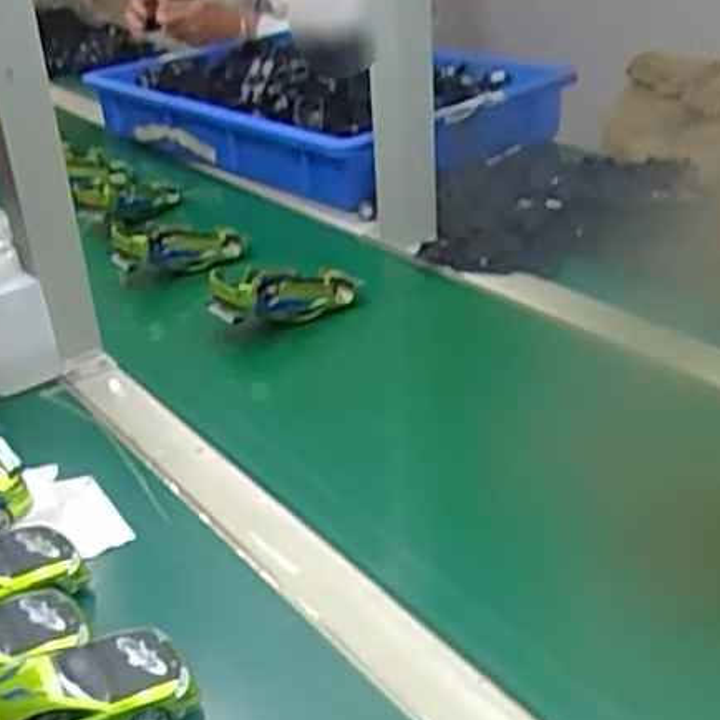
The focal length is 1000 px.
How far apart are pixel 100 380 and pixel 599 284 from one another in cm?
41.3

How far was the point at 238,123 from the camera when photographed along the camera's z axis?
1.12 m

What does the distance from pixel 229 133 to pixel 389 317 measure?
0.41m

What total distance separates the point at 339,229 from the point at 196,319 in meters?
0.18

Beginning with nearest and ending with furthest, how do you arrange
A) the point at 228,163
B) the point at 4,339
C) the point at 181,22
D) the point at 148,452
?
1. the point at 148,452
2. the point at 4,339
3. the point at 228,163
4. the point at 181,22

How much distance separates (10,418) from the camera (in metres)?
0.70

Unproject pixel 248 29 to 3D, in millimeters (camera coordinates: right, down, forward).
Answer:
(-177, -519, 1596)

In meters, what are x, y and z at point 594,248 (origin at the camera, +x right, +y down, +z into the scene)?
(0.200, -0.095, 0.872)

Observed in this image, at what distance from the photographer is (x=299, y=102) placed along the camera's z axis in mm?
1051

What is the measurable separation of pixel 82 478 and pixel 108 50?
1355 mm

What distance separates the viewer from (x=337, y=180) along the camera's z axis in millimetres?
1027

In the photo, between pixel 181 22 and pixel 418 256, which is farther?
pixel 181 22

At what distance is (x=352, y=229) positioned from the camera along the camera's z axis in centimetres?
100.0

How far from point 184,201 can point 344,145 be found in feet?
0.79

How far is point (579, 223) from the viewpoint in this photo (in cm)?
89.1

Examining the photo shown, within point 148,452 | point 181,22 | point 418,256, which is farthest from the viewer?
point 181,22

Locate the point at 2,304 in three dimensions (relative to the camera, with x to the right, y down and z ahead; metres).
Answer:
(-0.261, -0.041, 0.724)

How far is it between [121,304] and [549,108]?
21.01 inches

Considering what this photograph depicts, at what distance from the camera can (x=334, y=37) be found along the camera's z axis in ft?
4.60

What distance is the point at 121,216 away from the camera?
1.05 m

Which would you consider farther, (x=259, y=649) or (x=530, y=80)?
(x=530, y=80)

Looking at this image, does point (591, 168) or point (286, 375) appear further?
point (591, 168)

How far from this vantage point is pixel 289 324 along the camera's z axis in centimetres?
82.2
